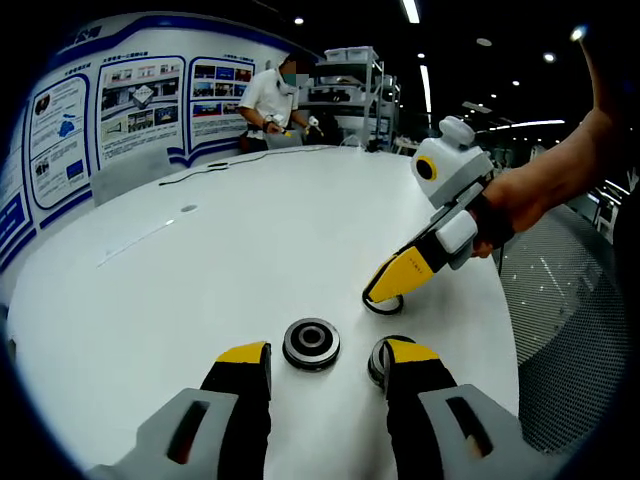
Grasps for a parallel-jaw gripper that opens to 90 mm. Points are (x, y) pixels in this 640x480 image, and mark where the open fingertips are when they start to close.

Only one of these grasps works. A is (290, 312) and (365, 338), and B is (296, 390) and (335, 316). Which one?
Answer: B

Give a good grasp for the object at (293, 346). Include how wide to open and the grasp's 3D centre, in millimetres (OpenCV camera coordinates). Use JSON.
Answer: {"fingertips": [[268, 346], [350, 347]], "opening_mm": 66, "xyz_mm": [-11, 82, 154]}

